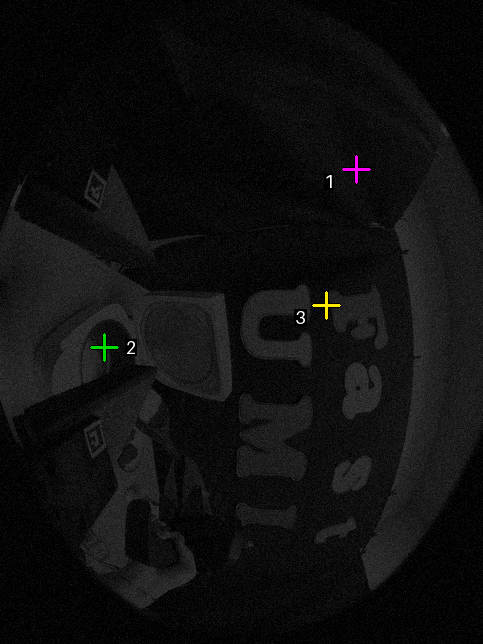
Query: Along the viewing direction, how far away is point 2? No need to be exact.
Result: 41 cm
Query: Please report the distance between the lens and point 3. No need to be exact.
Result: 83 cm
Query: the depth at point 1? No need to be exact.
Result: 52 cm
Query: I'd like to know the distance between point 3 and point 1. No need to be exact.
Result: 58 cm
